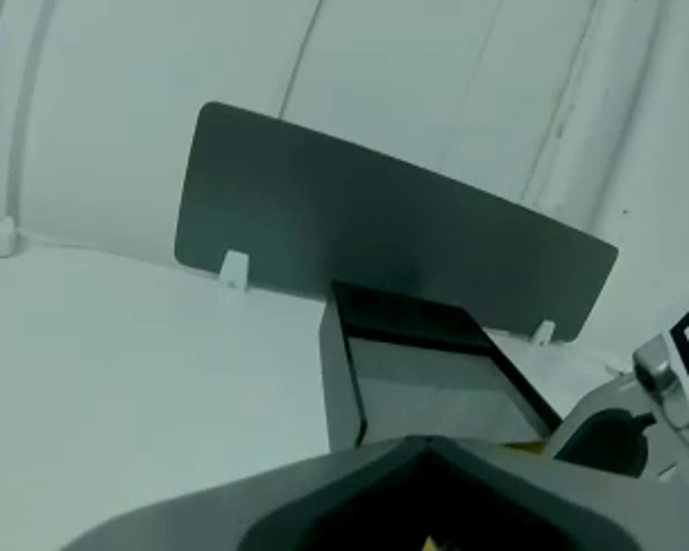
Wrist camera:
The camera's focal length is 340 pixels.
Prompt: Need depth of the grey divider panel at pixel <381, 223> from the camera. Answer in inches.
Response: 20.4 in.

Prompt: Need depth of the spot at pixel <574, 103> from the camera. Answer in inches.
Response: 20.4 in.

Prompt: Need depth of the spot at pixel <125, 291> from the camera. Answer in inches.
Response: 17.3 in.

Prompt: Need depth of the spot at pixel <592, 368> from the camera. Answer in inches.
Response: 23.3 in.

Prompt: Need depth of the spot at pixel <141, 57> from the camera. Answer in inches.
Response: 19.7 in.

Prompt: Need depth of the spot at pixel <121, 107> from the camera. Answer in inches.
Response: 20.7 in.

